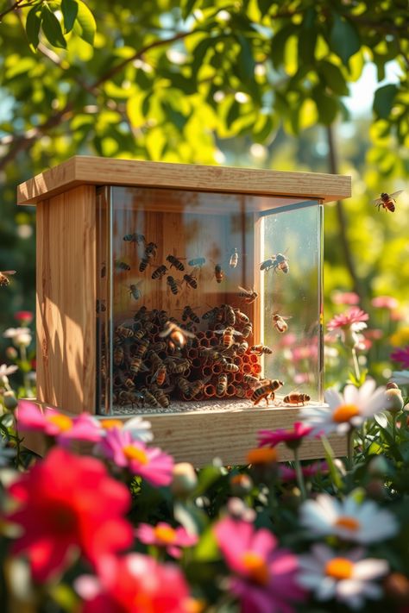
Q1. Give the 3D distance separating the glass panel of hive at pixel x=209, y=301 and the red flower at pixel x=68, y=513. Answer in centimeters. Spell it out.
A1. thirty-nine centimetres

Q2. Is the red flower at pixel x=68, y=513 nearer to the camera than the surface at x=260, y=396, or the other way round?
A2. the red flower at pixel x=68, y=513

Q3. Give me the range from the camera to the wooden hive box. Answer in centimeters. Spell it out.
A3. ninety-two centimetres

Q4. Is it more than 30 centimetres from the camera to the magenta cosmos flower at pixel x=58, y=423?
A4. yes

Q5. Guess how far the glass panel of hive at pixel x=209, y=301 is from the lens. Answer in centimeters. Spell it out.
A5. ninety-four centimetres

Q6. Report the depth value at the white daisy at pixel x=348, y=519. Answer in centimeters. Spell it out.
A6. sixty-two centimetres

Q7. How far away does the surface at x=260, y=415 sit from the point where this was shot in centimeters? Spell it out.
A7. eighty-nine centimetres

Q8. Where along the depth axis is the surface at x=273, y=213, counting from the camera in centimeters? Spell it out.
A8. ninety-five centimetres

